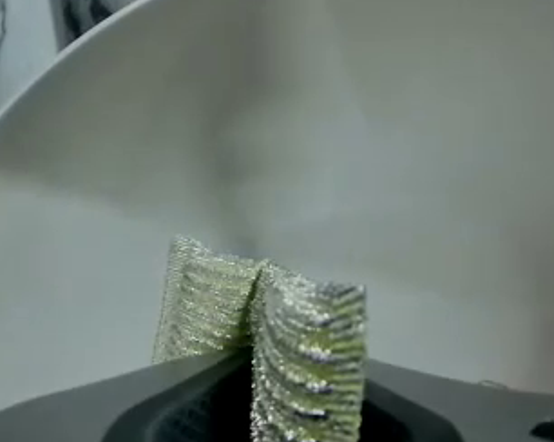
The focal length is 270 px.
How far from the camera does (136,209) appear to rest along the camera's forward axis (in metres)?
0.097

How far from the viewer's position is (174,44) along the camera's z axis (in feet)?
0.233

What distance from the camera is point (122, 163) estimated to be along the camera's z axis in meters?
0.087

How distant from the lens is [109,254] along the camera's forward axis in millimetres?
93

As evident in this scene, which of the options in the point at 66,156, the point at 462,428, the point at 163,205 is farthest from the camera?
the point at 163,205

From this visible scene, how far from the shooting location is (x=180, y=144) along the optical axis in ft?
0.307

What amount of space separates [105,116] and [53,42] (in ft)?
0.342

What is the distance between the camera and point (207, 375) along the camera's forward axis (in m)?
0.083

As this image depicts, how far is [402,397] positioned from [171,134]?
112 millimetres

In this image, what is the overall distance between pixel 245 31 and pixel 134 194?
69 millimetres

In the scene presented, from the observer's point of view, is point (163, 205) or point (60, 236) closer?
point (60, 236)

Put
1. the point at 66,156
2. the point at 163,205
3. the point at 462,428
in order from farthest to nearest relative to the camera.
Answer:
the point at 163,205
the point at 66,156
the point at 462,428

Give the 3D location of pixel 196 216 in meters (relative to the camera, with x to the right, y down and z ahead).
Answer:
(-0.033, -0.002, 0.109)

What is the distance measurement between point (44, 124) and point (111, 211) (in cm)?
3.9

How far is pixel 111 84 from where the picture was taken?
69 millimetres

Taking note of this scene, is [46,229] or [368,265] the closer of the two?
[46,229]

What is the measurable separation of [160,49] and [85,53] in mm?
21

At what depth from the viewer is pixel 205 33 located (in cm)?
7.3

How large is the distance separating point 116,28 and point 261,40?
1.76 inches

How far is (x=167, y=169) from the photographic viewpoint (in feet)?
0.317

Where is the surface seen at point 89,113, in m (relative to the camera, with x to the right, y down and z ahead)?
(-0.057, -0.033, 0.070)

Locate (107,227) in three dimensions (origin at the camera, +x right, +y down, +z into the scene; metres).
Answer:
(-0.062, 0.003, 0.092)

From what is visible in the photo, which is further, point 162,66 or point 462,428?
point 162,66
